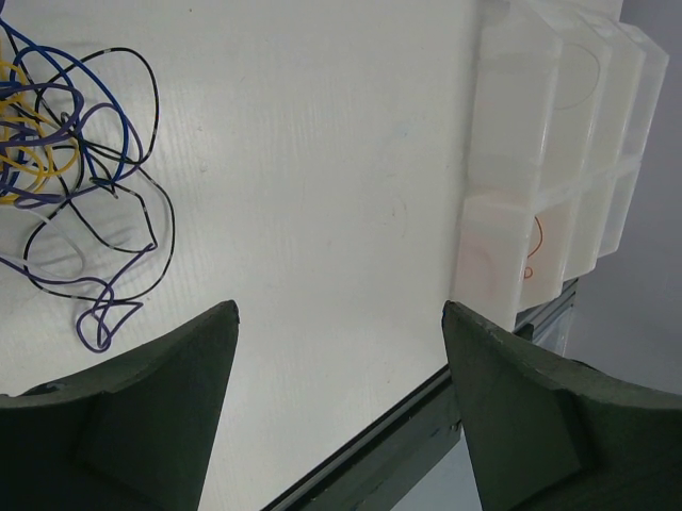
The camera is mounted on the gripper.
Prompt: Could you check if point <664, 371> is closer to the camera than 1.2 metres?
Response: yep

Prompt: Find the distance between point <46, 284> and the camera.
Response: 0.205 metres

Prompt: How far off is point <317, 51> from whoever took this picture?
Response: 0.275 metres

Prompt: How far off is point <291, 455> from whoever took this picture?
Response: 0.374 metres

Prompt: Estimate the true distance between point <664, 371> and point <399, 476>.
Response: 0.585 metres

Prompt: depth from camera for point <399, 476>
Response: 0.523 metres

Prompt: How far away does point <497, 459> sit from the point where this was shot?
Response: 0.100 metres

